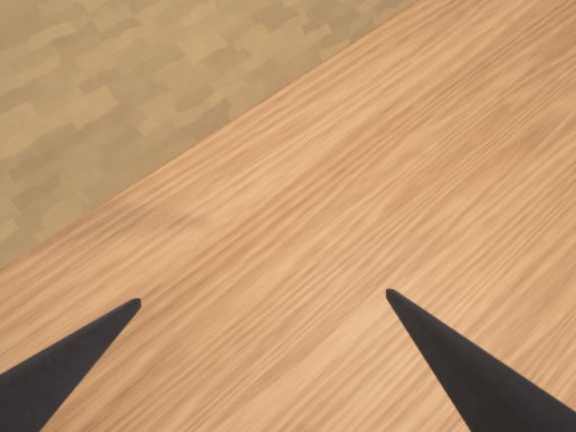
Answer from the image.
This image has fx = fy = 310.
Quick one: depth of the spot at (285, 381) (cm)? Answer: That's 23.2 centimetres.
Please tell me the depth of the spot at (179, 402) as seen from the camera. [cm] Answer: It's about 21.8 centimetres away.
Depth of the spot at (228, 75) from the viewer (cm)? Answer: Looks like 108.0 centimetres.
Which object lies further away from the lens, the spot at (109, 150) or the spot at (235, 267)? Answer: That's the spot at (109, 150).
